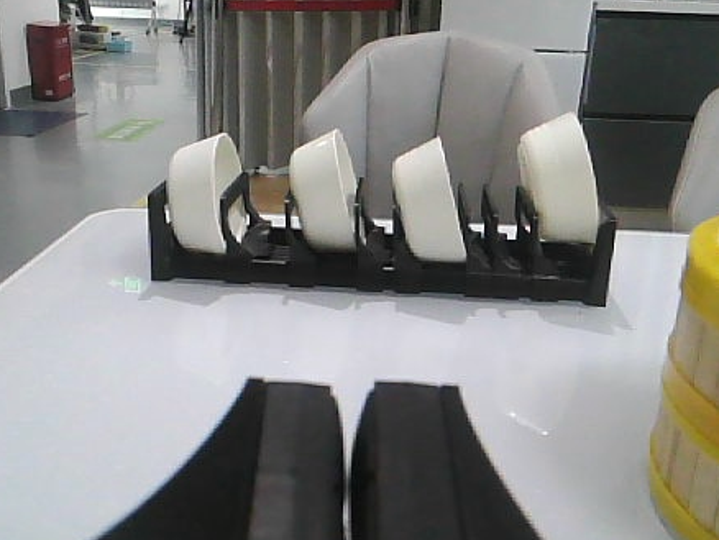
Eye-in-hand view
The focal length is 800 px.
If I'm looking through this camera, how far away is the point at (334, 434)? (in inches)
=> The point at (334, 434) sits about 3.9 inches away.
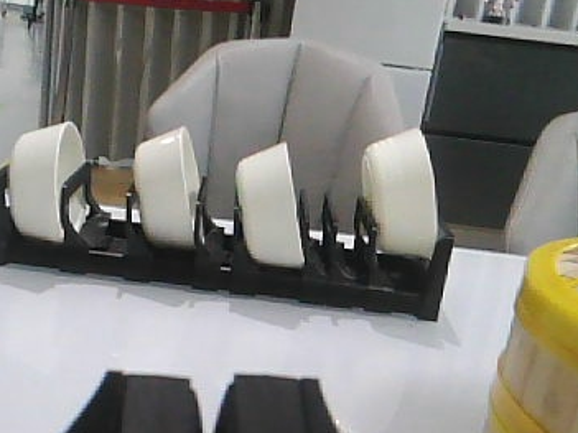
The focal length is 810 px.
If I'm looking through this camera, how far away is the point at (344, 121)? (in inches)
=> The point at (344, 121) sits about 59.6 inches away.
